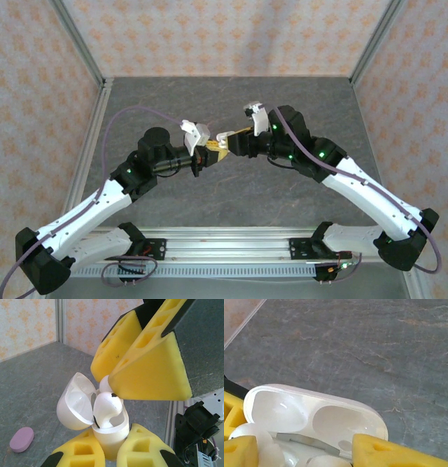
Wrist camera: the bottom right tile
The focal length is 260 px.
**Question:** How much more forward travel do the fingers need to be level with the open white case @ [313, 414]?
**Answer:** roughly 14 millimeters

